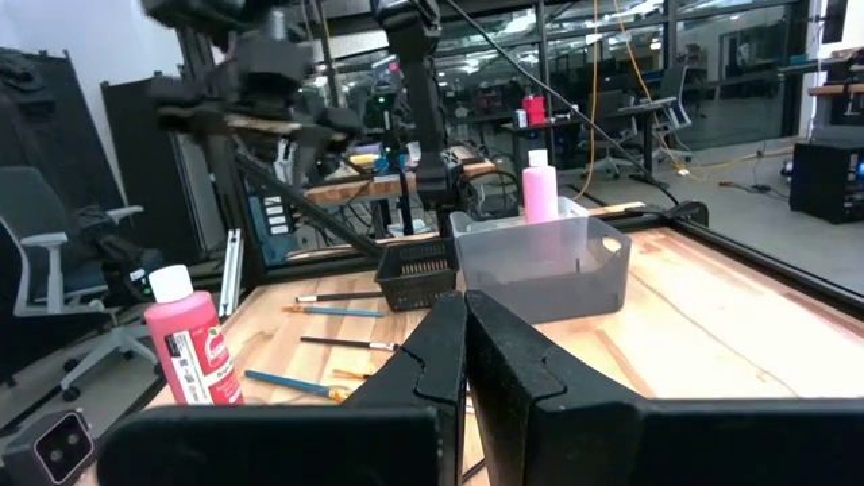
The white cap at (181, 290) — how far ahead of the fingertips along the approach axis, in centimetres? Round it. 19
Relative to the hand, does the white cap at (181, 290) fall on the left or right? left
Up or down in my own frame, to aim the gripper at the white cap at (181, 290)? down
